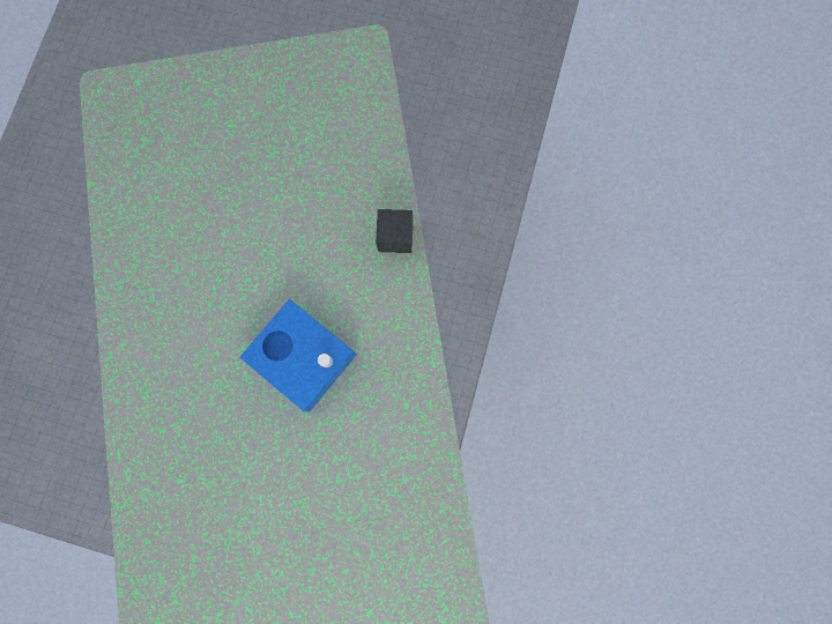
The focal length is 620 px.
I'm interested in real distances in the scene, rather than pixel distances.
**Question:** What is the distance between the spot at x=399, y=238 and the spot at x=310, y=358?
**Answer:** 0.140 m

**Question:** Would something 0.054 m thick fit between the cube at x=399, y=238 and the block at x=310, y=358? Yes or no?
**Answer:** yes

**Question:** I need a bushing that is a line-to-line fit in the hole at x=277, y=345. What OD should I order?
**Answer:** 0.028 m

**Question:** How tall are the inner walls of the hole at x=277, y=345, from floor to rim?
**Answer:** 0.017 m

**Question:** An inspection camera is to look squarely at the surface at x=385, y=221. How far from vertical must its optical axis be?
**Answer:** 0°

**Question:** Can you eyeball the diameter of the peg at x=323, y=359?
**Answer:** 0.011 m

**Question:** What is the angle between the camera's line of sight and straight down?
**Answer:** 10°

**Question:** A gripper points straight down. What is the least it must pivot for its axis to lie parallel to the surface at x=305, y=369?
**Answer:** 90°

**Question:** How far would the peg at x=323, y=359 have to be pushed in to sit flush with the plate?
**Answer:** 0.015 m

